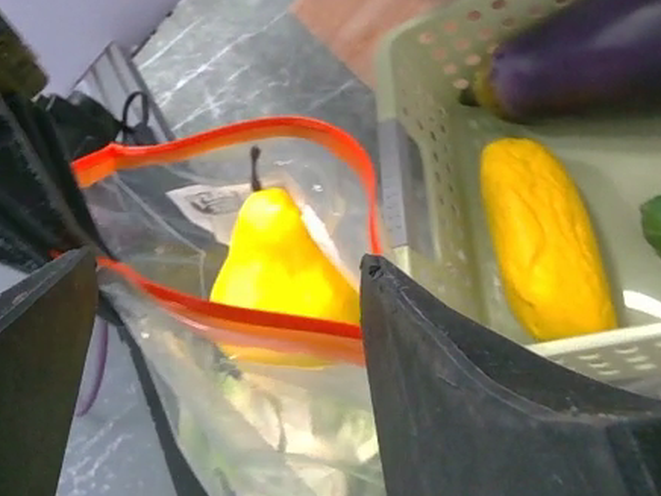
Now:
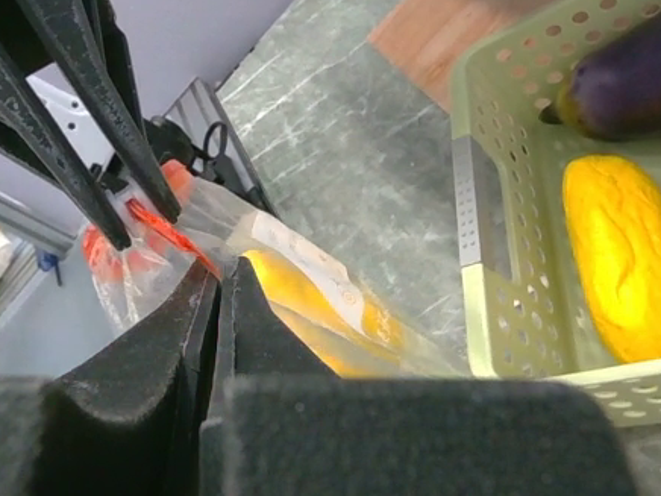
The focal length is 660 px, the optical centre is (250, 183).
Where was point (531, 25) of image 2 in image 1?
[452, 10]
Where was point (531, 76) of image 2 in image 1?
[451, 58]
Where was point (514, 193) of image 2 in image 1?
[435, 173]
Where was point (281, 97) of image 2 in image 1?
[201, 66]
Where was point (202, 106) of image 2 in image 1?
[119, 73]
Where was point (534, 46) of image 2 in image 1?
[455, 30]
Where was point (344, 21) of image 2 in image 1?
out of view
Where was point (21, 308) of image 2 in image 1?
out of view
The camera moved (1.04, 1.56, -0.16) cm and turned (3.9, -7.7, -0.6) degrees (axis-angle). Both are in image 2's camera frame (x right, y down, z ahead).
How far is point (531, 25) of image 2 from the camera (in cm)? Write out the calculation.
In image 1: (452, 10)
Lens distortion: small
Without the rotation = (452, 10) rotated by (-3.9, 7.7, 0.6) degrees = (551, 52)
Parallax in y = 52 - 25 = 27 px
Pixels from centre = 52 - 183 = -131 px
Depth = (focal length * move down - pixels from centre * move ahead) / parallax = (660 * 1.56 - (-131) * (-0.16)) / 27 = (1029.6 - 20.96) / 27 = 1008.64 / 27 = 37.4 cm
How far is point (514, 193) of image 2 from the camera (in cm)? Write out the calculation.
In image 1: (435, 173)
Lens distortion: small
Without the rotation = (435, 173) rotated by (-3.9, 7.7, 0.6) degrees = (535, 221)
Parallax in y = 221 - 193 = 28 px
Pixels from centre = 221 - 183 = 38 px
Depth = (focal length * move down - pixels from centre * move ahead) / parallax = (660 * 1.56 - 38 * (-0.16)) / 28 = (1029.6 - (-6.08)) / 28 = 1035.68 / 28 = 37.0 cm
